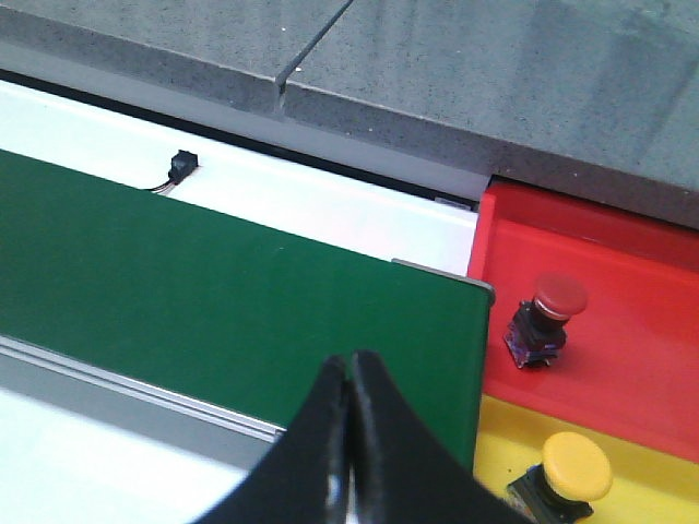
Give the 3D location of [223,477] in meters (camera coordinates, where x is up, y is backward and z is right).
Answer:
(-0.146, -0.347, -0.079)

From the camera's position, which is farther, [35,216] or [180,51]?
[180,51]

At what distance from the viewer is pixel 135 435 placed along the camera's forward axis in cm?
36.0

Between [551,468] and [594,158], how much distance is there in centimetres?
30.5

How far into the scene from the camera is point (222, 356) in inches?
12.91

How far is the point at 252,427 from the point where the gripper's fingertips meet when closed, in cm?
20.9

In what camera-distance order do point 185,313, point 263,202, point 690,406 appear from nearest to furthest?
point 185,313 < point 690,406 < point 263,202

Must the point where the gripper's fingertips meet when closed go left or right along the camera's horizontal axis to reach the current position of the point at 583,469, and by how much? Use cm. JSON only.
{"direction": "right", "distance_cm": 12.7}

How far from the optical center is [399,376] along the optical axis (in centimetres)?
33.4

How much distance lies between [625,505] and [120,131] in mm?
567

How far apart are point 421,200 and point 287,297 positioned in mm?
245

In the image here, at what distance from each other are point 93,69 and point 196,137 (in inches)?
5.04

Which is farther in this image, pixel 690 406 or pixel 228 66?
pixel 228 66

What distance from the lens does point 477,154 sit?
511 mm

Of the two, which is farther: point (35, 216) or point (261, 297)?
point (35, 216)

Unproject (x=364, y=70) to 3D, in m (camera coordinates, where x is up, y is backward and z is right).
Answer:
(0.186, -0.559, 0.019)

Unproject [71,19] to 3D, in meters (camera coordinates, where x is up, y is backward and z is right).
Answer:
(0.235, -0.552, -0.279)

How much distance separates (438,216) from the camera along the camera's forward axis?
54.9cm

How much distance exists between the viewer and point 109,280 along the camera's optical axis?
0.358 meters

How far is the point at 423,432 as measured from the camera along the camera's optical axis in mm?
81

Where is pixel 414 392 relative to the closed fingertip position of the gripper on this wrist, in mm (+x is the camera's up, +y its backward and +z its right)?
(-55, -210, 39)

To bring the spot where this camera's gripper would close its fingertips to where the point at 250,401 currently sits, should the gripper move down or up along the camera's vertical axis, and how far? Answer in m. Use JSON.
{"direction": "down", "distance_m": 0.055}

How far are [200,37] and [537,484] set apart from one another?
505mm

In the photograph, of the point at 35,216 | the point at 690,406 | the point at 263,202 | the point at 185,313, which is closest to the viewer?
the point at 185,313

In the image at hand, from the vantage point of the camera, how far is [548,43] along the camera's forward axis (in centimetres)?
68.1

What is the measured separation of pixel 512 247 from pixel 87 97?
49.4 centimetres

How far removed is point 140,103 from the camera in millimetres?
599
